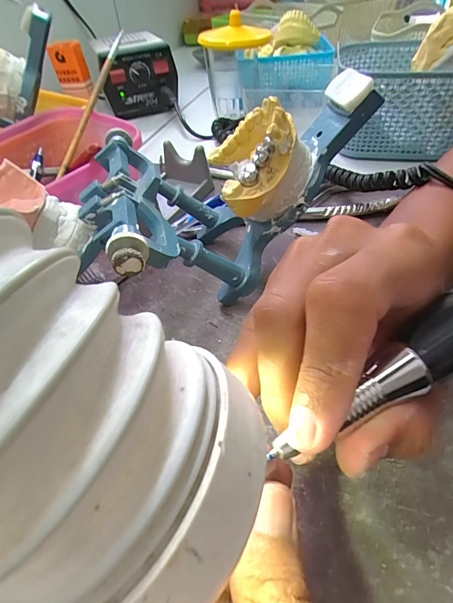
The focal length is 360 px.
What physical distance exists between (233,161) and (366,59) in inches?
11.54

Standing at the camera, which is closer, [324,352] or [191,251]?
[324,352]

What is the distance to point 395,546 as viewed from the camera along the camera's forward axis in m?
0.144

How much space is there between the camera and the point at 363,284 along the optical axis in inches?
3.85

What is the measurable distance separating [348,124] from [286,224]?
64 millimetres

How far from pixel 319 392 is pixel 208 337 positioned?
12.9 centimetres

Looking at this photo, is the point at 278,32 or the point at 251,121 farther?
the point at 278,32

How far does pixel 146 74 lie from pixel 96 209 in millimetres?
388

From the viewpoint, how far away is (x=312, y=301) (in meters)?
0.102

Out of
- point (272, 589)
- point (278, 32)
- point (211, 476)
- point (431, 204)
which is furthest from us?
point (278, 32)

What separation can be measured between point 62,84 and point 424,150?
0.448 meters

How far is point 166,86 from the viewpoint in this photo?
499 mm

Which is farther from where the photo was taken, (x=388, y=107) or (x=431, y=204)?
(x=388, y=107)

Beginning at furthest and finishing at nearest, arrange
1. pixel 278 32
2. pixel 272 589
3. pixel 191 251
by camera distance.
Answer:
pixel 278 32
pixel 191 251
pixel 272 589

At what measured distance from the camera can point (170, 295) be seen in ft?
0.835

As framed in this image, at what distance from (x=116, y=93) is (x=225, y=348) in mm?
447

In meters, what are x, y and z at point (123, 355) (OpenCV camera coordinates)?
(-0.018, 0.009, 0.062)

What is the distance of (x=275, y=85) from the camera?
0.487 meters

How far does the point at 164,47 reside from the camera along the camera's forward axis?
0.477 meters

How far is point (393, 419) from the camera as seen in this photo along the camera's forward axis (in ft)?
0.363

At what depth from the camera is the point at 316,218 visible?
0.302 metres

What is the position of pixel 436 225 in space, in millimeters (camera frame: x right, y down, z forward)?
(125, -45, 214)

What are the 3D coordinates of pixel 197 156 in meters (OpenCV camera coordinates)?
(-0.027, -0.135, 0.335)
